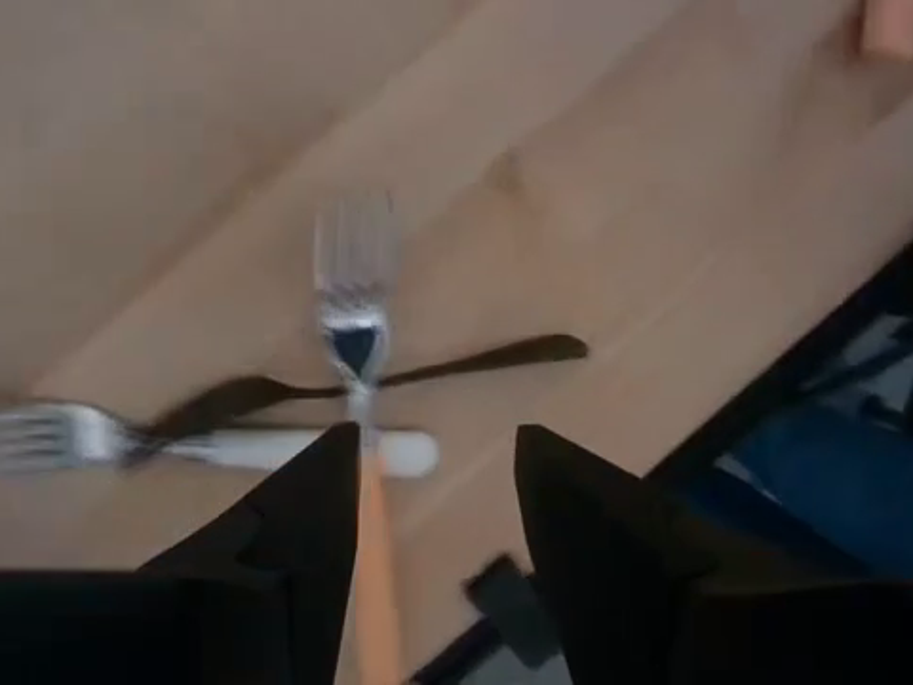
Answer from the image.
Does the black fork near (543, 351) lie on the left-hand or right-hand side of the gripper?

right

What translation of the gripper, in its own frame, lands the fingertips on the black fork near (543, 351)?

right: 5.2 cm, down: 3.2 cm, forward: 14.2 cm

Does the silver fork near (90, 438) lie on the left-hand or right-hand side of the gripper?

left

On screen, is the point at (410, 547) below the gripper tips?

yes

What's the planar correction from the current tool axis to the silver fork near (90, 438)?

left: 11.7 cm, down: 5.0 cm

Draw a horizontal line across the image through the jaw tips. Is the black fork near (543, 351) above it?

yes

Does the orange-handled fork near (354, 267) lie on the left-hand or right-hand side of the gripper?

left

